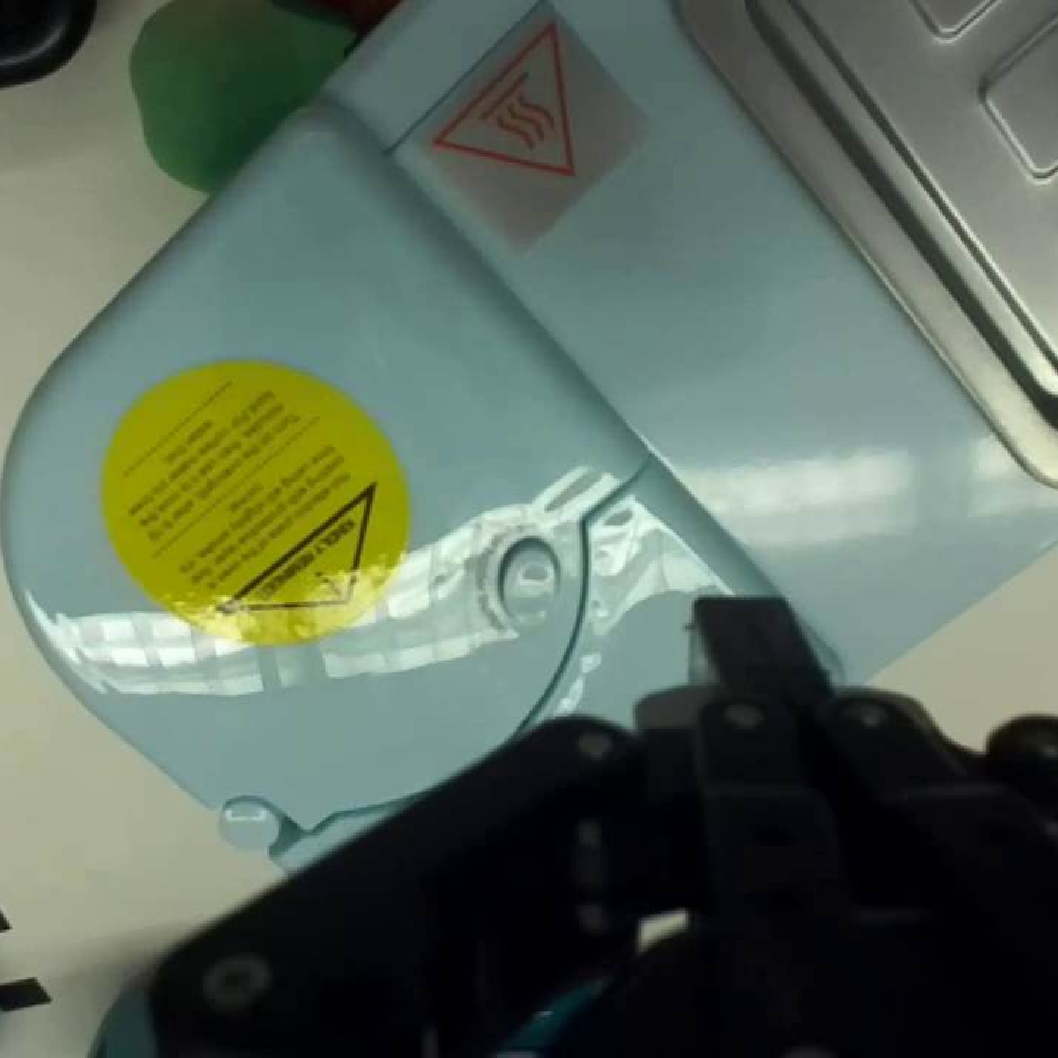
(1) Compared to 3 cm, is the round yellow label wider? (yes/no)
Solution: Yes
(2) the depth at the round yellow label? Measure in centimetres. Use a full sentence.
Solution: Relative to the camera, the round yellow label sits at a depth of 22.6 cm.
